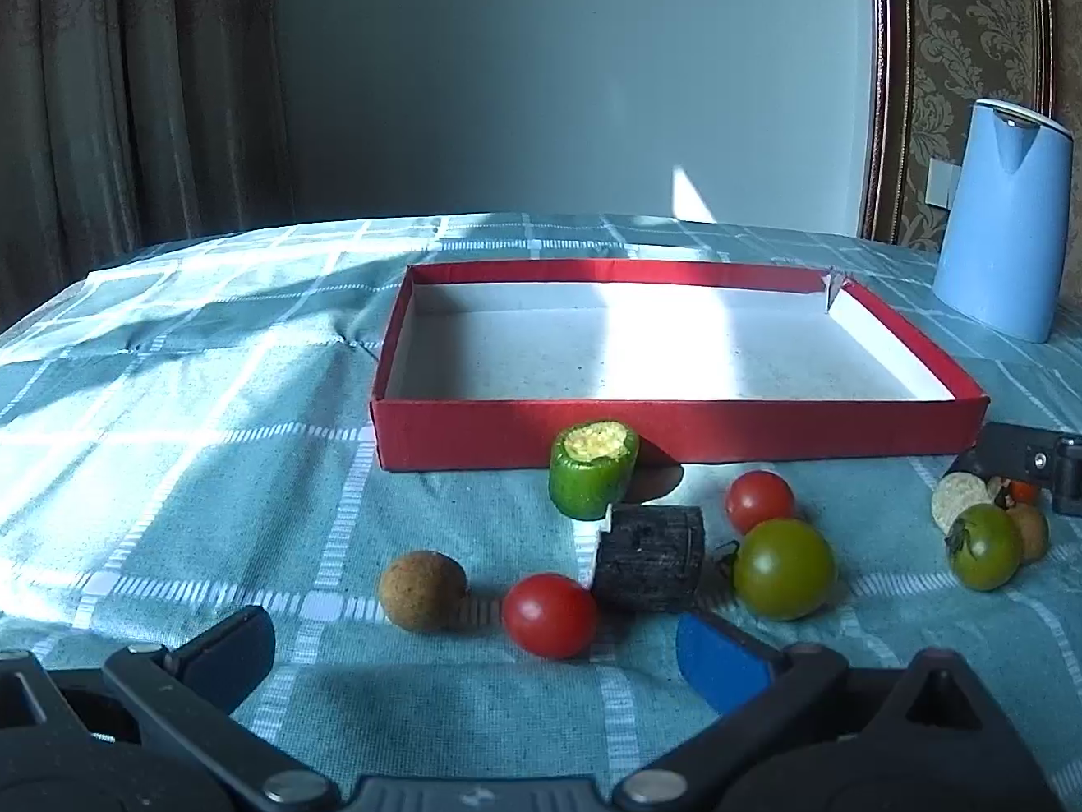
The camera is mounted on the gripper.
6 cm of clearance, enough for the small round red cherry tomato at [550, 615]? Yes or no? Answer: Yes.
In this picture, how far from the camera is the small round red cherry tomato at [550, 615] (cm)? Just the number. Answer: 16.9
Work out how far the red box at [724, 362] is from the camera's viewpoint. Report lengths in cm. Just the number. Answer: 34.2
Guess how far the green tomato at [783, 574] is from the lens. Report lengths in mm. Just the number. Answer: 172
